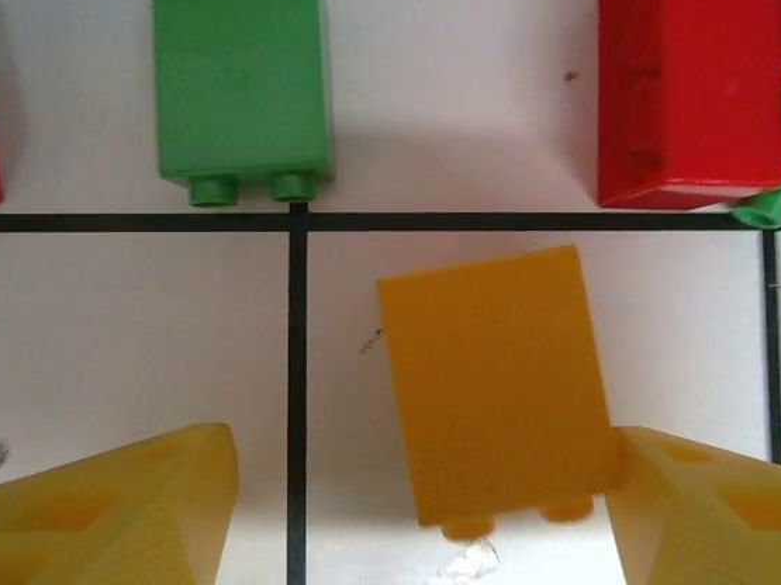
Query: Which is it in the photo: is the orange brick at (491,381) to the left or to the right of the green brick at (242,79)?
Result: Right
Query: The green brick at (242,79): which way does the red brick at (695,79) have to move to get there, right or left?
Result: Left
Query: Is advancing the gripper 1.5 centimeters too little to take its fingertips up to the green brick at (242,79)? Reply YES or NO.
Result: YES
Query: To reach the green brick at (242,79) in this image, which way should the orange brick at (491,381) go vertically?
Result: Up
